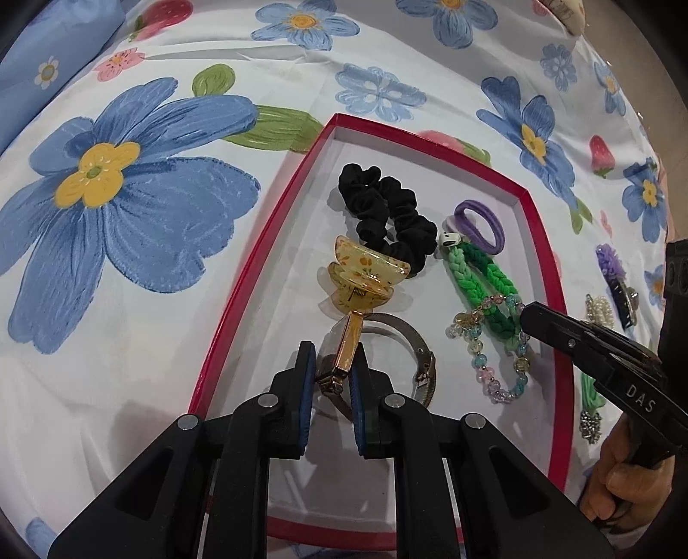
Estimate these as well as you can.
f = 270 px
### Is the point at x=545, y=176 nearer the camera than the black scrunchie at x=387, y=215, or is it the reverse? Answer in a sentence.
Looking at the point at x=545, y=176 and the black scrunchie at x=387, y=215, what sits nearer the lens is the black scrunchie at x=387, y=215.

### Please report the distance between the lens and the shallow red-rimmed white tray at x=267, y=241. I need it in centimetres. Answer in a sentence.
The shallow red-rimmed white tray at x=267, y=241 appears at a camera distance of 13.4 centimetres.

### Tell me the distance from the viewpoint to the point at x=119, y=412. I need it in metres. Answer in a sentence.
In camera coordinates, the point at x=119, y=412 has a depth of 0.085 metres.

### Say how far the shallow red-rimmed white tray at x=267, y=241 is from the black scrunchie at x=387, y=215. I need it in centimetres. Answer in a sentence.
In the real scene, the shallow red-rimmed white tray at x=267, y=241 and the black scrunchie at x=387, y=215 are separated by 7.6 centimetres, point to point.

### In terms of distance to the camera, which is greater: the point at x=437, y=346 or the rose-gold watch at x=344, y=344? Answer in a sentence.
Of the point at x=437, y=346 and the rose-gold watch at x=344, y=344, the one with the larger depth is the point at x=437, y=346.

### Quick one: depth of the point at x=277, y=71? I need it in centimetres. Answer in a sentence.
The camera is separated from the point at x=277, y=71 by 22.7 centimetres.

